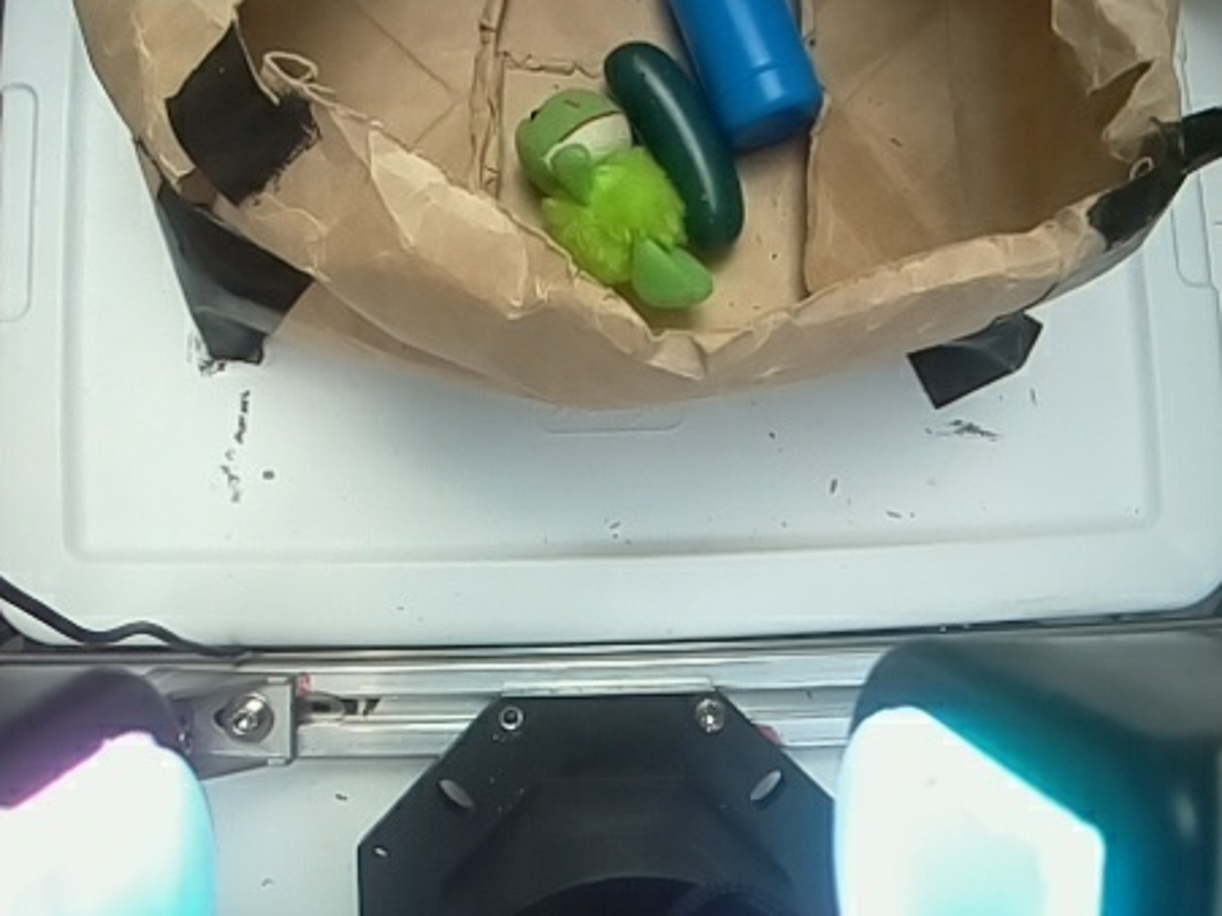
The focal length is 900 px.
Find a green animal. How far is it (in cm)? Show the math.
Location: (613, 207)
Endpoints: (540, 108), (682, 307)
Size in pixels = sqrt((682 - 540)^2 + (307 - 108)^2) = 244 px
Physical size ≈ 7.3 cm
Distance from the camera = focal length * physical size / size in pixels = 900 * 7.3 / 244 = 26.9 cm
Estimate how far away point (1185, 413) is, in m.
0.282
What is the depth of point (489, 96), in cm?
29.2
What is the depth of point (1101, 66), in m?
0.200
